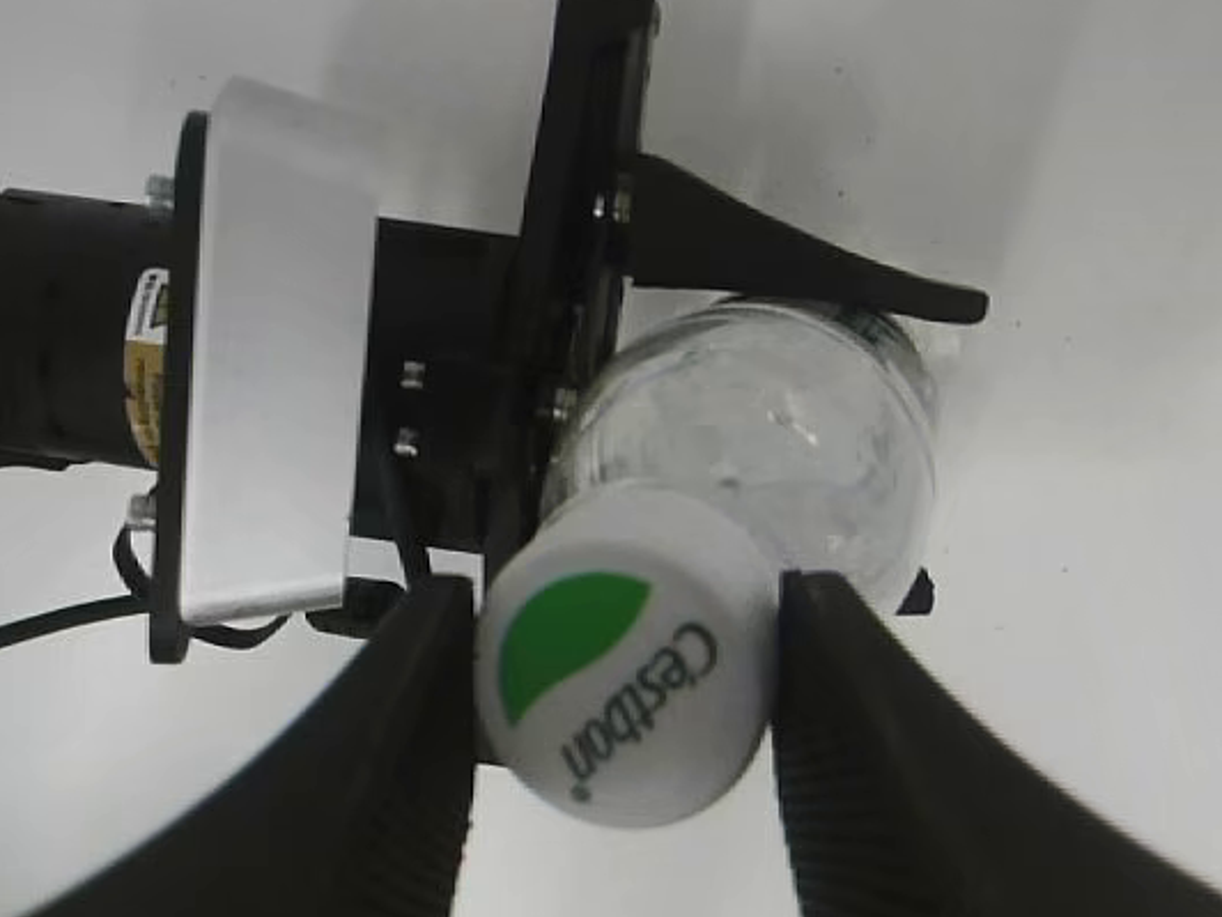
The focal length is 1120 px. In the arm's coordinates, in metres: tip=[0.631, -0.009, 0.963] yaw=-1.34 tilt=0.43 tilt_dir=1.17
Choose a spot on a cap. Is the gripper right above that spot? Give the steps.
Cap: at (625, 690)
Going straight down, the gripper lands at: (631, 656)
Gap right in the image ≈ 0.002 m
Gap up in the image ≈ 0.001 m
Image right, in the arm's axes = (cos(yaw), sin(yaw)) = (cos(-1.34), sin(-1.34)) = (0.229, -0.973)
Image up, in the arm's axes = (-sin(yaw), cos(yaw)) = (0.973, 0.229)
Move = gap right * image right + gap up * image up = 0.002 * (0.229, -0.973) + 0.001 * (0.973, 0.229) = (0.001, -0.002) m
New position = tip + move = (0.631, -0.009) + (0.001, -0.002) = (0.632, -0.011) m
Distance to move = sqrt(0.001^2 + (-0.002)^2) = 0.002 m
Lined up (within 0.02 m)? 0.002 < 0.02, so yes
